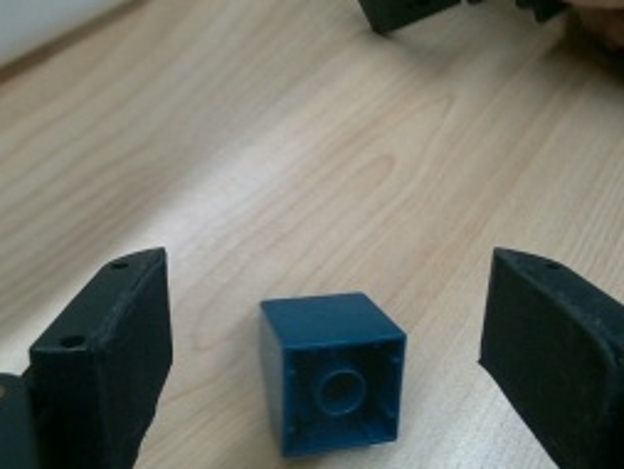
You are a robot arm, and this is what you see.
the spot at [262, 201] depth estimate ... 18.3 cm
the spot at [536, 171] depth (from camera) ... 21.9 cm
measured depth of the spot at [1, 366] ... 13.6 cm
